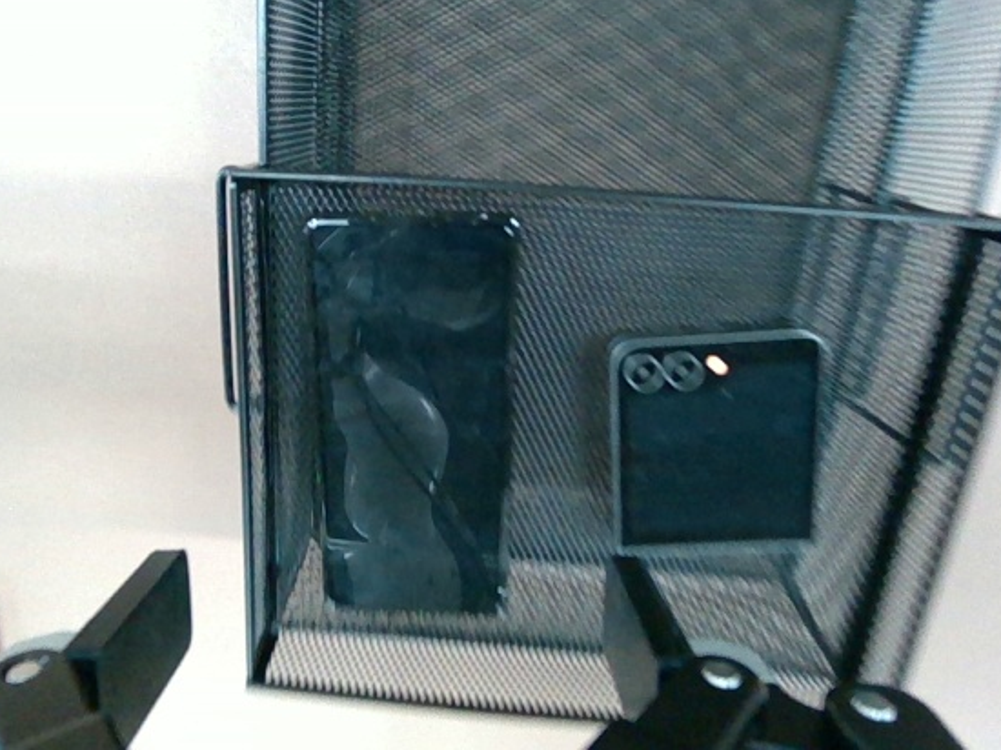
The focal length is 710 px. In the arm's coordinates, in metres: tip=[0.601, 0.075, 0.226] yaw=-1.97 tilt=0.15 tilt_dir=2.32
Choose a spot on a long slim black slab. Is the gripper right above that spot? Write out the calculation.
Long slim black slab: at (414, 412)
Spot straight below the gripper: (441, 375)
Error right in the image ≈ -0.012 m
Error up in the image ≈ -0.018 m
Image right, in the arm's axes = (cos(yaw), sin(yaw)) = (cos(-1.97), sin(-1.97)) = (-0.389, -0.921)
Image up, in the arm's axes = (-sin(yaw), cos(yaw)) = (0.921, -0.389)
Move = error right · image right + error up · image up = -0.012 · (-0.389, -0.921) + (-0.018) · (0.921, -0.389) = (-0.012, 0.018) m
Target = tip + move = (0.601, 0.075) + (-0.012, 0.018) = (0.589, 0.093) m
Length of the move = √((-0.012)² + 0.018²) = 0.022 m
Lined up (within 0.02 m)? 0.022 ≥ 0.02, so no
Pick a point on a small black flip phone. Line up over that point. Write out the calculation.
Small black flip phone: at (719, 443)
Spot straight below the gripper: (441, 375)
Error right in the image ≈ 0.101 m
Error up in the image ≈ -0.008 m
Image right, in the arm's axes = (cos(yaw), sin(yaw)) = (cos(-1.97), sin(-1.97)) = (-0.389, -0.921)
Image up, in the arm's axes = (-sin(yaw), cos(yaw)) = (0.921, -0.389)
Move = error right · image right + error up · image up = 0.101 · (-0.389, -0.921) + (-0.008) · (0.921, -0.389) = (-0.047, -0.090) m
Target = tip + move = (0.601, 0.075) + (-0.047, -0.090) = (0.554, -0.015) m
Length of the move = √((-0.047)² + (-0.090)²) = 0.102 m
Lined up to begin with (within 0.02 m)? 0.102 ≥ 0.02, so no
